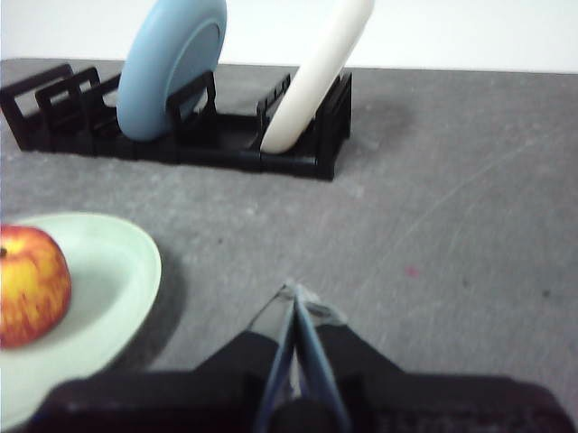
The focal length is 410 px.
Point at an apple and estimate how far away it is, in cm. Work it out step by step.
Position in the image: (31, 284)
Endpoints: (36, 226), (36, 340)
Size in pixels = 340 - 226 = 114 px
Actual size ≈ 7.2 cm
Distance = focal length * actual size / size in pixels = 410 * 7.2 / 114 = 25.9 cm
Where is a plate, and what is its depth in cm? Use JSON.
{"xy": [109, 280], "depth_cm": 31.4}
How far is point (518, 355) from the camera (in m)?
0.244
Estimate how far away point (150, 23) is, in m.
0.355
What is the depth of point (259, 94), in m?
0.641
